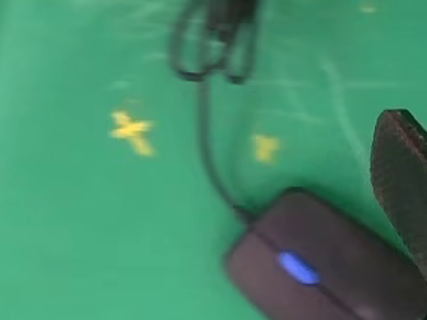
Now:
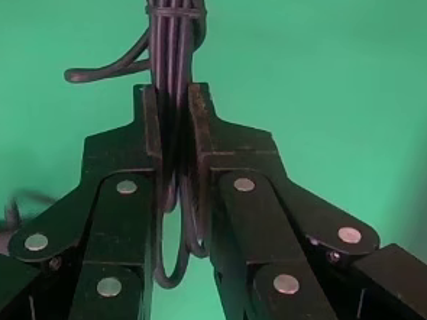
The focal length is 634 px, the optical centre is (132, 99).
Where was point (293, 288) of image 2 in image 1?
on the gripper
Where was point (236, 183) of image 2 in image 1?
on the gripper
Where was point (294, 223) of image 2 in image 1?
on the gripper
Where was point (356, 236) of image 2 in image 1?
on the gripper
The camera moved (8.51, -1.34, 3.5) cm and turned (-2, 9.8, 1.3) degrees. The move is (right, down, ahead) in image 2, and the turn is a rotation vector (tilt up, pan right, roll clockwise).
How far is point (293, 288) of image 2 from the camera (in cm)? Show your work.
Match in image 1: it moves with the camera, so can't triangulate
Estimated depth: about 8.8 cm
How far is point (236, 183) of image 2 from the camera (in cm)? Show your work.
Match in image 1: it moves with the camera, so can't triangulate
Estimated depth: about 11.4 cm
